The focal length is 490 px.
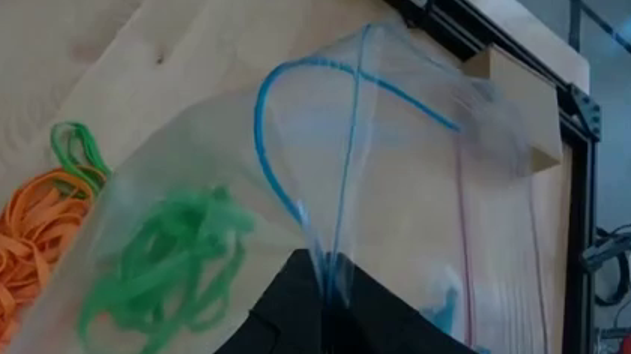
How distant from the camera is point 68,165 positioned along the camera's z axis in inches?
12.28

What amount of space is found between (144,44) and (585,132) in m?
0.560

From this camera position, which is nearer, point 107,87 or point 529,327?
point 107,87

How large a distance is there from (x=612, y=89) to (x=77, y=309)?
2991 mm

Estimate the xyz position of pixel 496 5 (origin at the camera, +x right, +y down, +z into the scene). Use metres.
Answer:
(0.240, -0.230, 0.678)

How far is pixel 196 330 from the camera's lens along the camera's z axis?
1.037 ft

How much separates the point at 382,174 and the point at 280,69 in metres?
0.138

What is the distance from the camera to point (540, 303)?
0.527 m

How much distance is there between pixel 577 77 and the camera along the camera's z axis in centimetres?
72.9

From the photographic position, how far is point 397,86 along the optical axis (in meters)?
0.527

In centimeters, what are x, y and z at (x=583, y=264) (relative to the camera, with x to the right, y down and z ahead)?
(29.3, 9.7, 56.0)

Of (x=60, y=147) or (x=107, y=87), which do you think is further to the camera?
(x=107, y=87)

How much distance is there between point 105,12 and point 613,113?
278.5 centimetres

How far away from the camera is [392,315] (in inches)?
2.84

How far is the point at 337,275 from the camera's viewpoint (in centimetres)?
8.8

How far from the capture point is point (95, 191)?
311 millimetres

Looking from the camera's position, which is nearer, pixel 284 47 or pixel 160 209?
pixel 160 209
